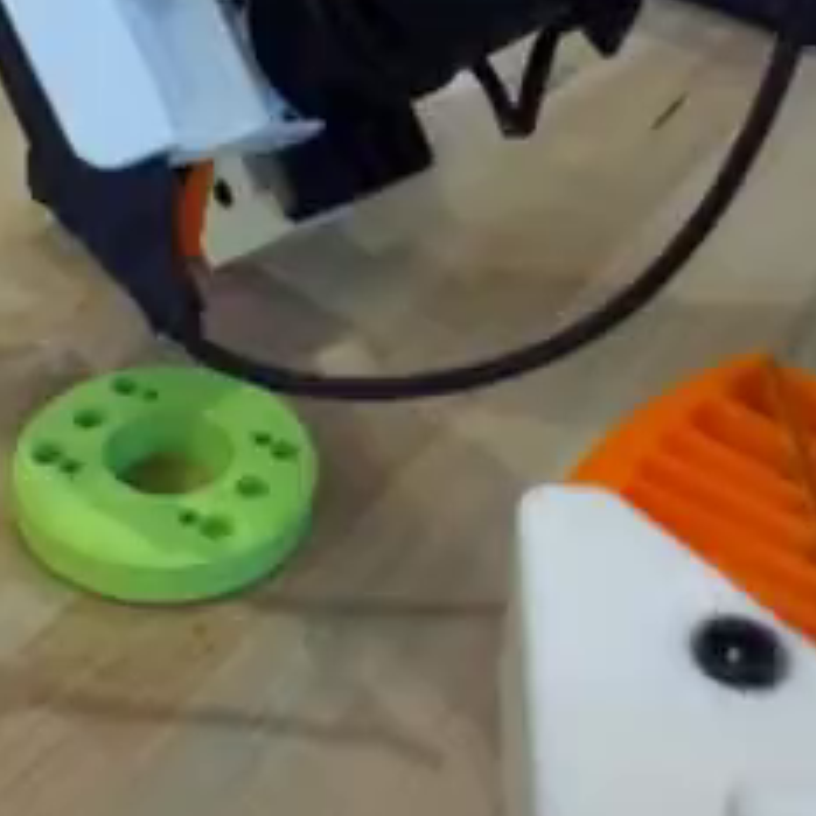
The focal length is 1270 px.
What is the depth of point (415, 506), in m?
0.406
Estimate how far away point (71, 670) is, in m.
0.336
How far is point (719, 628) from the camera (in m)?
0.115
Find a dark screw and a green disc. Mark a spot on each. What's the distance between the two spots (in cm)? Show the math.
Dark screw: at (733, 642), depth: about 11.4 cm
Green disc: at (166, 460), depth: about 39.9 cm
Gap across the image: about 11.6 cm
Depth gap = 39.9 - 11.4 = 28.5 cm
Total distance = sqrt(gap across the image^2 + depth gap^2) = sqrt(11.6^2 + 28.5^2) = 30.8 cm
